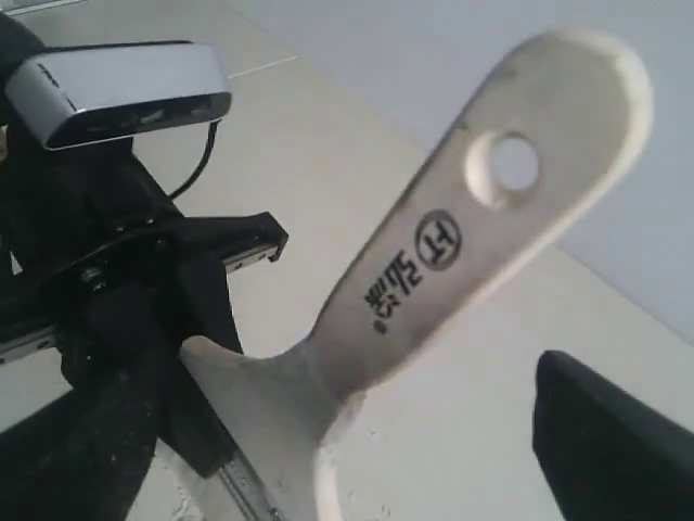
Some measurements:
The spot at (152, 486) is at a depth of 16.6 inches.
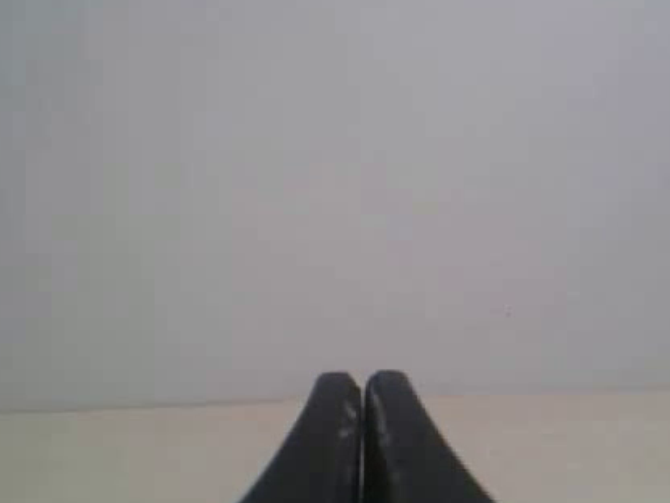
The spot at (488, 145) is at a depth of 25.0 inches.
